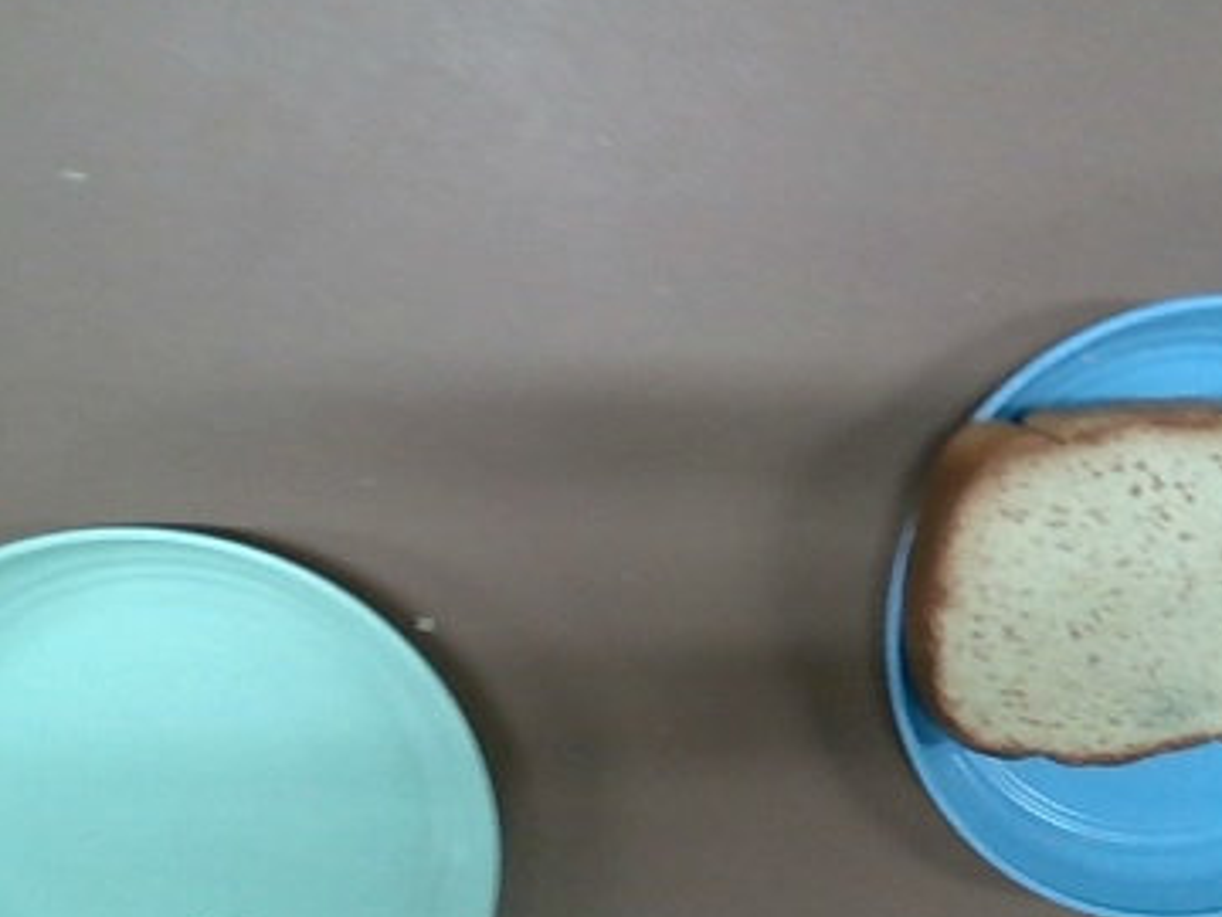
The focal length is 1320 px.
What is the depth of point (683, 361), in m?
0.391
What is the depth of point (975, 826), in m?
0.400
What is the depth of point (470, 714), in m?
0.405
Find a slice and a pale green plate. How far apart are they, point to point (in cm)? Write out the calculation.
Slice: at (1142, 613), depth ≈ 37.7 cm
Pale green plate: at (120, 820), depth ≈ 39.6 cm
Difference in the image plane ≈ 31.0 cm
Depth difference = 39.6 − 37.7 = 1.9 cm
Total distance = √(difference in the image plane² + depth difference²) = √(31.0² + 1.9²) = 31.1 cm
